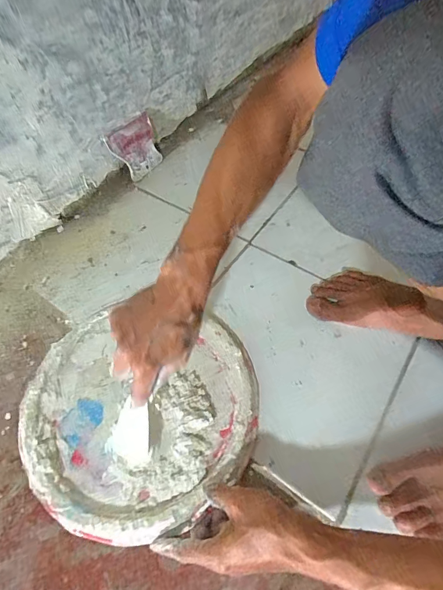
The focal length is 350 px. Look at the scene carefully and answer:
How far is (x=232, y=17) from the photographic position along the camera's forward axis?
81.8cm

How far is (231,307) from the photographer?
570mm

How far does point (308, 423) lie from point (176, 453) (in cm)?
17.7

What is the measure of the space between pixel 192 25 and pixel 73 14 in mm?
310

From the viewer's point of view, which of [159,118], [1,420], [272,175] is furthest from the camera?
[159,118]

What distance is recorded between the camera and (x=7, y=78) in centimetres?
46.7

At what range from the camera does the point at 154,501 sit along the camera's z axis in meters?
0.415

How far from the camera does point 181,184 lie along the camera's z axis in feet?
2.410

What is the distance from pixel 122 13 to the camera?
57.0 centimetres

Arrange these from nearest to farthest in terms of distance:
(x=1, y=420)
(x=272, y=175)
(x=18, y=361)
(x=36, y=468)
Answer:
(x=272, y=175), (x=36, y=468), (x=1, y=420), (x=18, y=361)

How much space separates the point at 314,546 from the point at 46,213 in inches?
24.63

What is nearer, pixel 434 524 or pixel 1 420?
pixel 434 524

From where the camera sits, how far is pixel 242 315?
56.2cm

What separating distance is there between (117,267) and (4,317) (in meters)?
0.201

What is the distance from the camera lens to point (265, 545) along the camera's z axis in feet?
1.081

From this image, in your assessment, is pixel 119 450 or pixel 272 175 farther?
pixel 119 450

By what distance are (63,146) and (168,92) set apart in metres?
0.292

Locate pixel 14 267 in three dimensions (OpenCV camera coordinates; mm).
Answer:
(-374, -50, 612)

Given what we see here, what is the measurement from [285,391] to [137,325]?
25.8 centimetres

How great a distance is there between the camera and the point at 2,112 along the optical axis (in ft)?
1.585

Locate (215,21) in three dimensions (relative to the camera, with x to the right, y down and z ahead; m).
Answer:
(-0.013, -0.625, 0.778)

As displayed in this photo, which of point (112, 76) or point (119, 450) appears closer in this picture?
point (119, 450)

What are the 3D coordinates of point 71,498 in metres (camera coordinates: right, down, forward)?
(-0.174, 0.235, 0.408)
